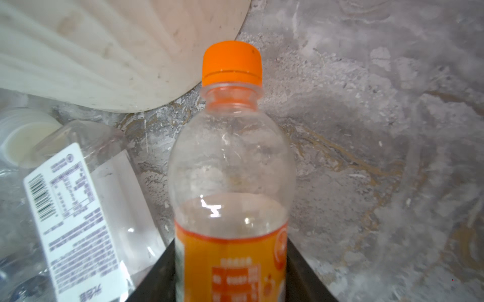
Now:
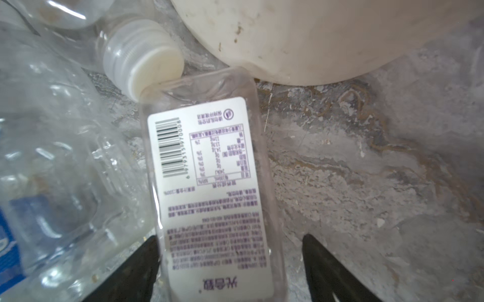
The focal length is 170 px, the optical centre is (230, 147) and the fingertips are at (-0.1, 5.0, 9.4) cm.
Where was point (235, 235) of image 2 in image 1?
[95, 249]
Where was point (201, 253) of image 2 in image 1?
[76, 273]
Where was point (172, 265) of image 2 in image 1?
[58, 290]
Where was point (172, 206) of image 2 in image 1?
[51, 242]
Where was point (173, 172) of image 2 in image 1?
[46, 215]
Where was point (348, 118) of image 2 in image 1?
[207, 118]
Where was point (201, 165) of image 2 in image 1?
[62, 203]
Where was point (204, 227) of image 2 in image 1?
[75, 250]
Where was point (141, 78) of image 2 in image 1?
[14, 150]
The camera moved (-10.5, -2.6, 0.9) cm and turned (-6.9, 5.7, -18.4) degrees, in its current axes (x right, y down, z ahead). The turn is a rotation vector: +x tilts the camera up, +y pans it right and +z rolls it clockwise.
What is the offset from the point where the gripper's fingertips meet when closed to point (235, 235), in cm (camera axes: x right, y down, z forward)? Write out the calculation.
In image 1: (95, 249)
Lens distortion: small
Without the rotation = (95, 249) rotated by (6.9, -5.7, 18.4) degrees = (49, 180)
Disparity in x = 49 − 235 = -186 px
Pixels from centre = 49 − 230 = -181 px
Depth = (focal length × move right − pixels from centre × move ahead) / disparity = (170 × (-10.5) − (-181) × 0.9) / (-186) = (-1785 − (-162.9)) / (-186) = -1622.1 / (-186) = 8.7 cm
Right of the camera ≈ 0.3 cm
Down from the camera ≈ 4.2 cm
From the fingertips = (right, down, depth) − fingertips = (0.3, 4.2, 8.7) − (-0.1, 5.0, 9.4) = (0.4, -0.8, -0.7) cm
Would the fingertips close on that exact spot? maybe
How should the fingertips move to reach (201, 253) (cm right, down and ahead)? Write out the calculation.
In image 1: (76, 273)
Lens distortion: small
Without the rotation = (76, 273) rotated by (6.9, -5.7, 18.4) degrees = (22, 198)
Disparity in x = 22 − 201 = -179 px
Pixels from centre = 22 − 230 = -208 px
Depth = (focal length × move right − pixels from centre × move ahead) / disparity = (170 × (-10.5) − (-208) × 0.9) / (-179) = (-1785 − (-187.2)) / (-179) = -1597.8 / (-179) = 8.9 cm
Right of the camera ≈ -1.5 cm
Down from the camera ≈ 5.2 cm
From the fingertips = (right, down, depth) − fingertips = (-1.5, 5.2, 8.9) − (-0.1, 5.0, 9.4) = (-1.4, 0.2, -0.5) cm
Would the fingertips close on that exact spot? yes
